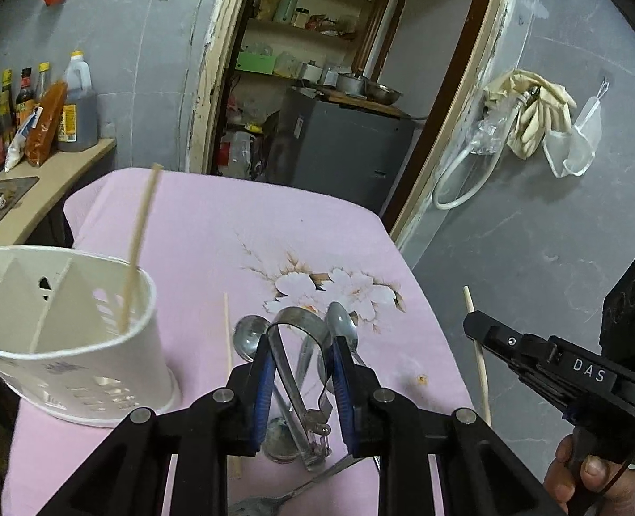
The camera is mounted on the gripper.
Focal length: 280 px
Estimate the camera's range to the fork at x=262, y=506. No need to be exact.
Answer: about 134 mm
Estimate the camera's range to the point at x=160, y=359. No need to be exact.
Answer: about 138 mm
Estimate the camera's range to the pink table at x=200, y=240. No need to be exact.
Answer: about 331 mm
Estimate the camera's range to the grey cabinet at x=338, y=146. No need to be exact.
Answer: about 1064 mm
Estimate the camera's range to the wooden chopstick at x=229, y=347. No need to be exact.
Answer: about 238 mm
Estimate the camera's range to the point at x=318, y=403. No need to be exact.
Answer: about 126 mm
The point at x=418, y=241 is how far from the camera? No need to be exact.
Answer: about 977 mm
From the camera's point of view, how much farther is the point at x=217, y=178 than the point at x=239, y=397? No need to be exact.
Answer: about 331 mm
